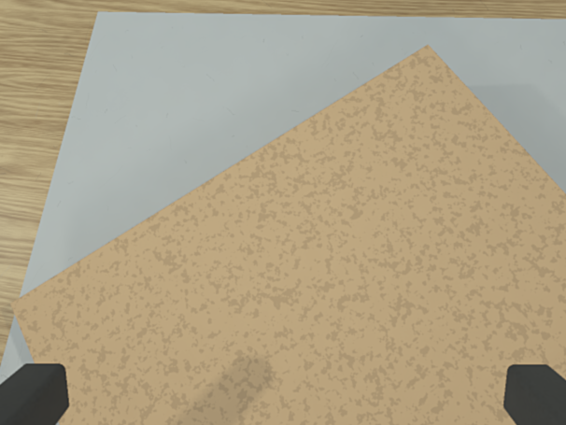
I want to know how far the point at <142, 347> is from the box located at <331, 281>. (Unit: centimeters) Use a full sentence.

The direct distance between the point at <142, 347> and the box located at <331, 281> works out to 9.4 centimeters.

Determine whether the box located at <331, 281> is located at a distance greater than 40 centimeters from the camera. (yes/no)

no

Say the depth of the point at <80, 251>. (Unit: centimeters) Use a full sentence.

Seen from the camera, the point at <80, 251> lies at a depth of 29.0 centimeters.

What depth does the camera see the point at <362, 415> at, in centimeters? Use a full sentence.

The point at <362, 415> sits 20.5 centimeters from the camera.

